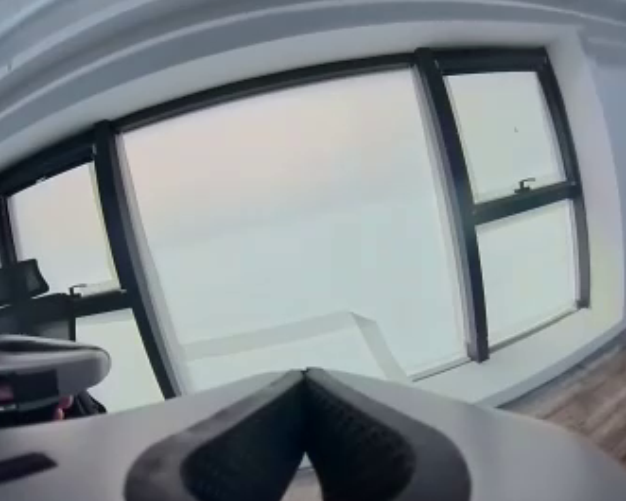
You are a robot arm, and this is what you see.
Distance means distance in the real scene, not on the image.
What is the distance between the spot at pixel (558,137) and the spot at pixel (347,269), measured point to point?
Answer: 157 cm
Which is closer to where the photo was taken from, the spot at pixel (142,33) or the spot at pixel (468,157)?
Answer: the spot at pixel (142,33)
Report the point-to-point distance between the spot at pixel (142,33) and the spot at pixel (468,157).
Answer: 167 cm
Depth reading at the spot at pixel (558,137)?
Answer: 137 cm
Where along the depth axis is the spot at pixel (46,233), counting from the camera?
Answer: 127 cm
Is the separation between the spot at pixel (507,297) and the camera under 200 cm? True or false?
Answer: true
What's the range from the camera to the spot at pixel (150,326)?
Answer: 130 cm
